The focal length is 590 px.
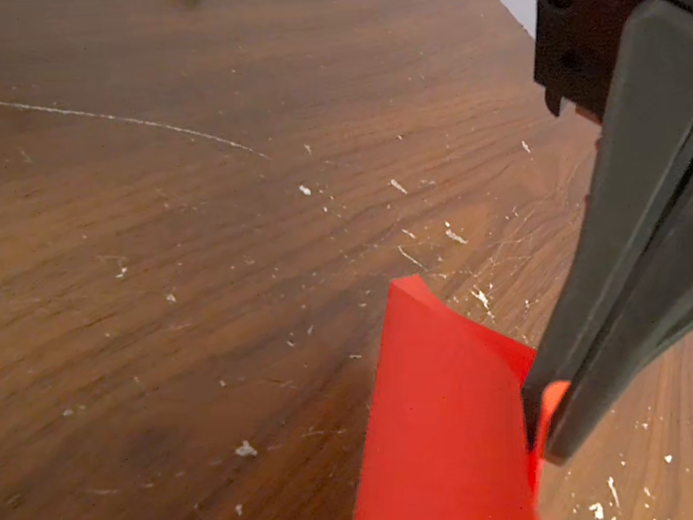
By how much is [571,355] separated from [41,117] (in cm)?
18.9

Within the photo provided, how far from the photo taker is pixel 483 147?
1.254 ft

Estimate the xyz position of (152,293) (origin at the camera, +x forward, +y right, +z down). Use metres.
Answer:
(0.197, -0.055, 0.011)

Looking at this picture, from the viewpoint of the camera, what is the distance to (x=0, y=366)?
0.16 meters

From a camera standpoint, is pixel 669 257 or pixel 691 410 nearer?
pixel 669 257

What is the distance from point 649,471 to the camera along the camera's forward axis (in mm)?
254

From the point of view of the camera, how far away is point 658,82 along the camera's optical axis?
10.3cm

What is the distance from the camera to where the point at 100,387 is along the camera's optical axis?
6.71 inches

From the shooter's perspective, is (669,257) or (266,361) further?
(266,361)

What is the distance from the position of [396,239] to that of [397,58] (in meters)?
0.16

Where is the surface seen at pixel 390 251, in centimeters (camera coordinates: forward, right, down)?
(26.6, 2.2, -0.2)

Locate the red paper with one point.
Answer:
(433,514)

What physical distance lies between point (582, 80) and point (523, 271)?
0.592 ft

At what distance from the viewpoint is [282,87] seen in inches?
12.06

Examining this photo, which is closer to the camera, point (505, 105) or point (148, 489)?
point (148, 489)

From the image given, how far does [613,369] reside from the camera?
3.90 inches

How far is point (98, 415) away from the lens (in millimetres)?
165

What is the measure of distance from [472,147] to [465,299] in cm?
13.6
